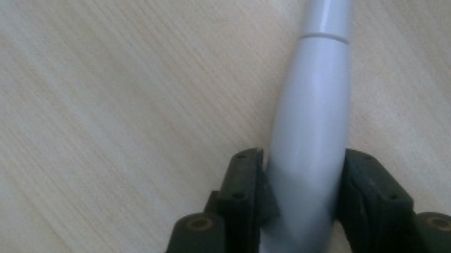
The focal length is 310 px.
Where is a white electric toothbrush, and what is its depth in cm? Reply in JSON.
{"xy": [311, 118], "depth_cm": 8.3}
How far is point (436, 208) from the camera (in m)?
0.12
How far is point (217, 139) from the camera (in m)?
0.12
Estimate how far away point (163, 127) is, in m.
0.12
